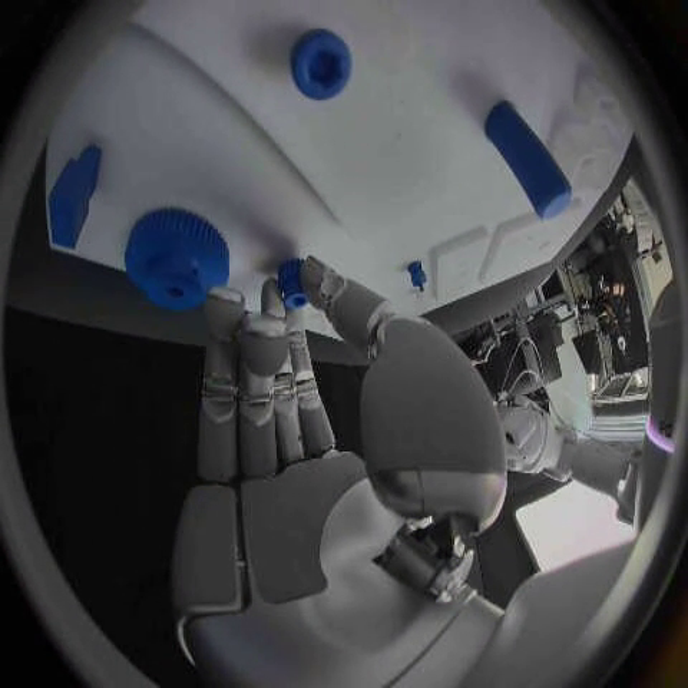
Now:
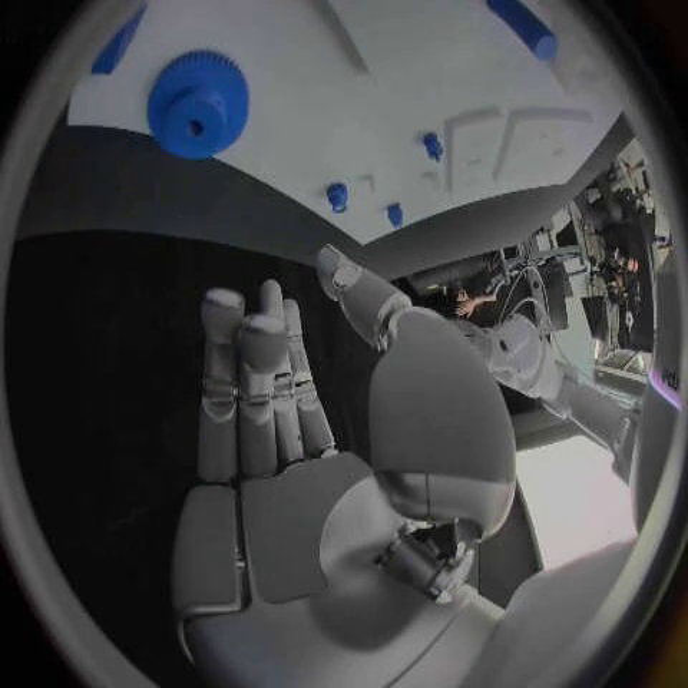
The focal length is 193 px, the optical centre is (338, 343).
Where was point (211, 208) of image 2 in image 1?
[198, 327]
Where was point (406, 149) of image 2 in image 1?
[389, 277]
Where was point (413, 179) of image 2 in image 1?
[398, 297]
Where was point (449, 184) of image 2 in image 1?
[434, 293]
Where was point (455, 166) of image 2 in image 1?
[439, 282]
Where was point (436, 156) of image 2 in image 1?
[420, 286]
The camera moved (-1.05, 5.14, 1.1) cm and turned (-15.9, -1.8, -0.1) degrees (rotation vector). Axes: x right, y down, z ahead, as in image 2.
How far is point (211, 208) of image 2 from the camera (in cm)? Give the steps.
Same point in image 1: (198, 327)
Lens distortion: too large to triangulate
Depth by eye: about 15.8 cm
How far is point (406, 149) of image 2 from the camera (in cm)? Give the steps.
Same point in image 1: (389, 277)
Lens distortion: too large to triangulate
Depth by eye: about 14.1 cm
